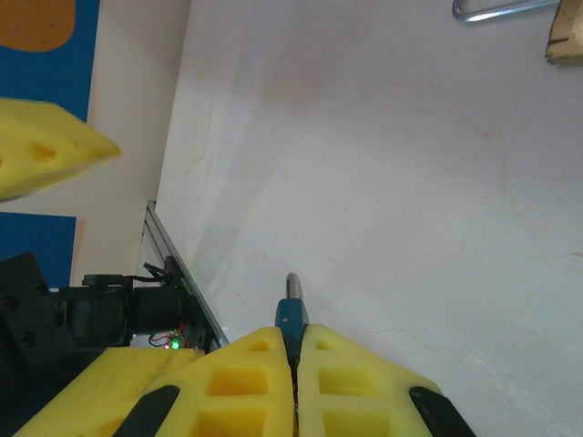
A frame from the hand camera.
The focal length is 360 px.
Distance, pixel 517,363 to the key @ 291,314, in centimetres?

Estimated: 10.9 cm.

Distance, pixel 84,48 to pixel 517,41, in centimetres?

Estimated: 63.5 cm.

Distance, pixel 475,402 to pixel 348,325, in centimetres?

Estimated: 8.5 cm.

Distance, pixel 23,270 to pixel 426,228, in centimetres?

Estimated: 18.9 cm.

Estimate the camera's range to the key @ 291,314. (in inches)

It's roughly 4.1 in from the lens.

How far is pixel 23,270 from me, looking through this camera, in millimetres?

The camera is 150 mm from pixel 23,270.

